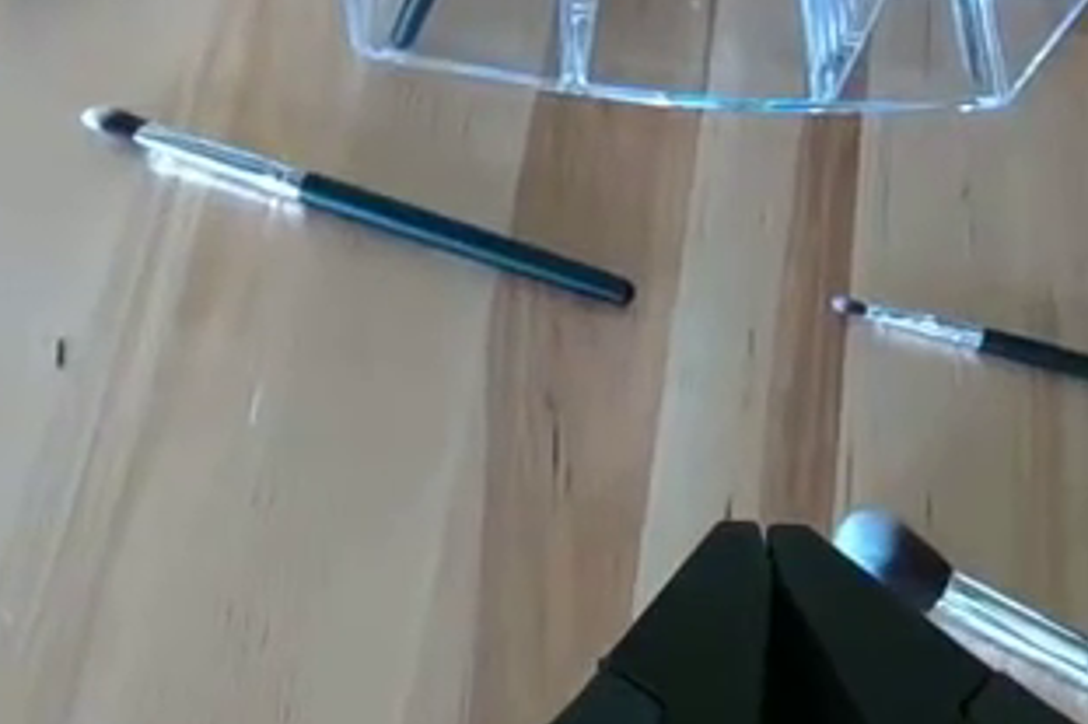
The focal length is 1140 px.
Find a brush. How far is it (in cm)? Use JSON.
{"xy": [190, 155], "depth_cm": 27.2}
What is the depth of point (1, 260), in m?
0.258
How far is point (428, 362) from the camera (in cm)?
26.6
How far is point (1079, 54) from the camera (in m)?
0.336
